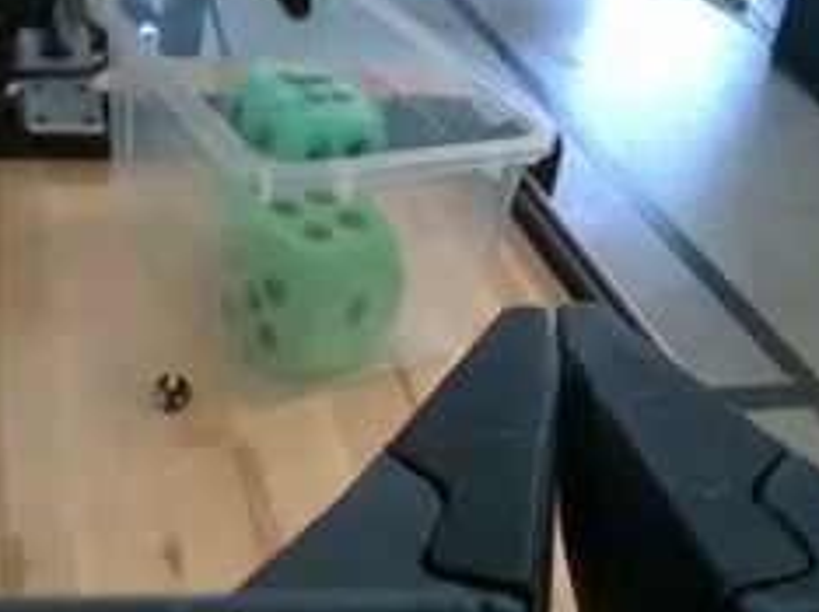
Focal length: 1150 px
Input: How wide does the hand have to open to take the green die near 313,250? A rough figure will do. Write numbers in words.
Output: ninety-three millimetres
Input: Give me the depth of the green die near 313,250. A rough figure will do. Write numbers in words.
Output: five hundred sixty millimetres
